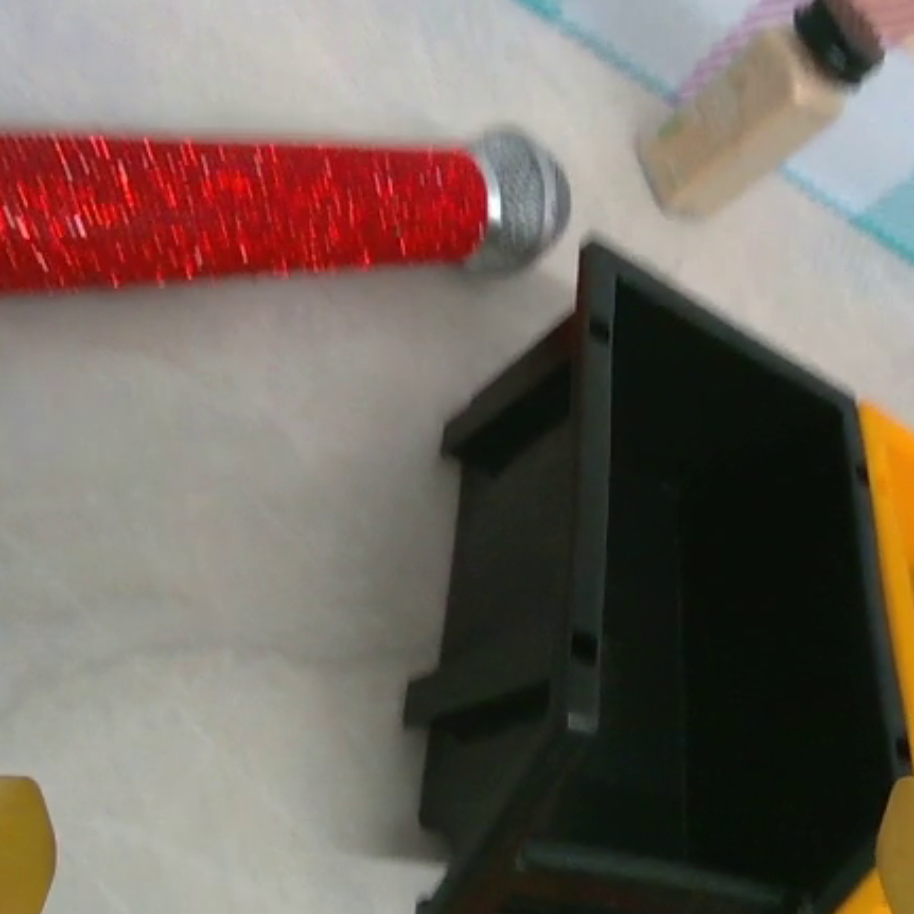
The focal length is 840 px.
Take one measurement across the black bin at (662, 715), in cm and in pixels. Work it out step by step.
Real span ≈ 12.7 cm
Edges: (453, 574), (884, 628)
Apparent span = √((884 - 453)² + (628 - 574)²) = 434 px
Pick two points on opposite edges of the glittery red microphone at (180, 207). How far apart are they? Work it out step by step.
Real span ≈ 3.6 cm
Edges: (180, 141), (180, 280)
Apparent span = 280 - 141 = 139 px
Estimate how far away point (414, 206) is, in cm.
25.9
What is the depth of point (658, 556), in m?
0.32
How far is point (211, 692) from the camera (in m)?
0.21
